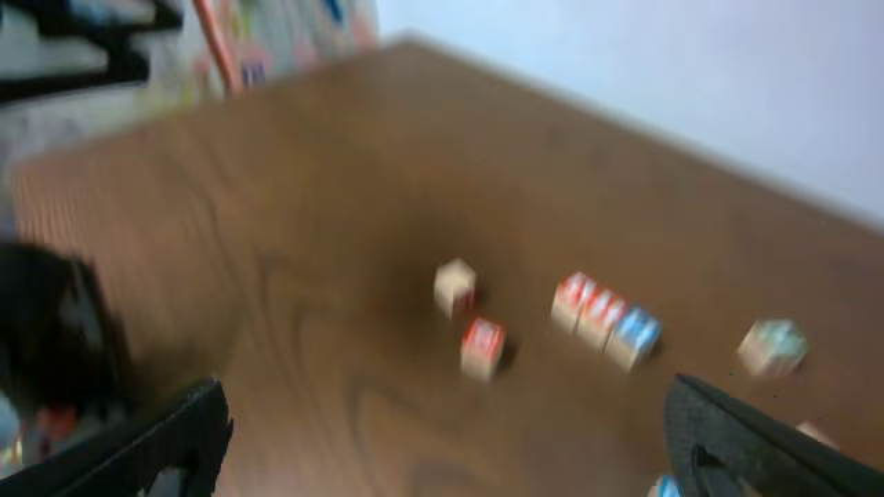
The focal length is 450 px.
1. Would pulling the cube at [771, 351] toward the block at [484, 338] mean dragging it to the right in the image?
No
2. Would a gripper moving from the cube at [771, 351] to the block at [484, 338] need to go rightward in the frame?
No
